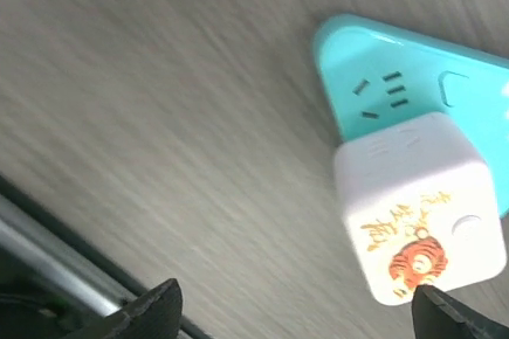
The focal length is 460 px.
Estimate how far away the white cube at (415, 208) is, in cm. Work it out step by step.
Physical size ≈ 5.4 cm
Edge pixels: (347, 228), (493, 186)
Size in the image = sqrt((493 - 347)^2 + (228 - 186)^2) = 152 px
Distance from the camera = focal length * physical size / size in the image = 460 * 5.4 / 152 = 16.3 cm
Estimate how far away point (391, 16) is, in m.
0.221
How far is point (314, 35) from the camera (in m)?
0.217
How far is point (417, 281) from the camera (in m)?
0.179
